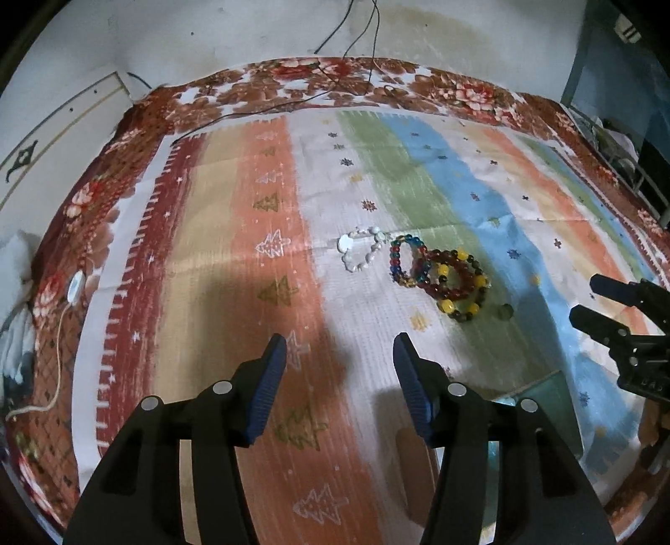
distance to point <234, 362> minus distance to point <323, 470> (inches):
2.0
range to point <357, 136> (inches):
18.3
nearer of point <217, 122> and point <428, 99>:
point <217, 122>
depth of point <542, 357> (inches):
8.7
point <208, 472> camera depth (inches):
1.6
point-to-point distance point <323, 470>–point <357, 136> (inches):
21.0
